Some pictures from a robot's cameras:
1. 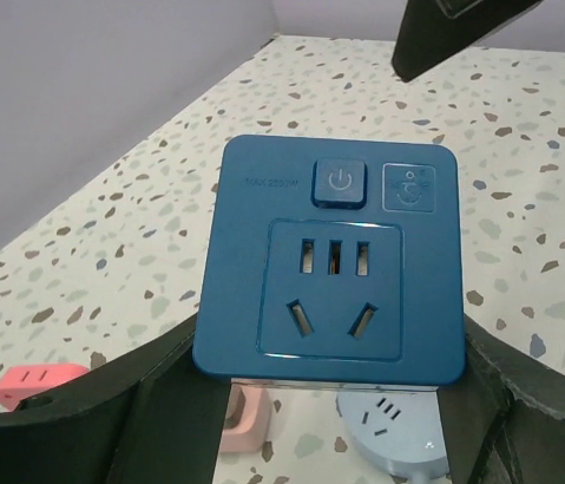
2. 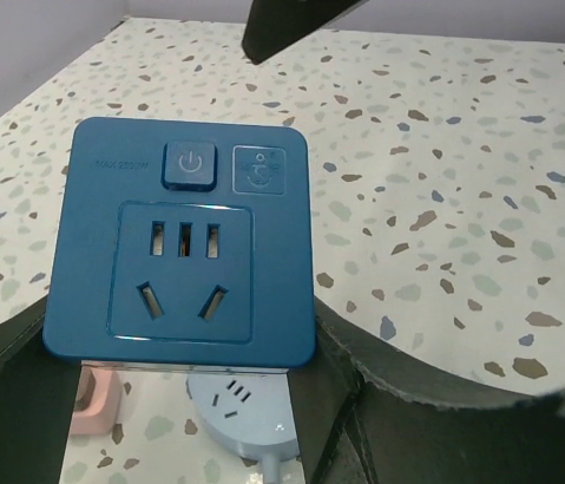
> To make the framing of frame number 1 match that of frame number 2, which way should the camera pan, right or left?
Right.
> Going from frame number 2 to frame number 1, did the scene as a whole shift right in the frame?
Yes.
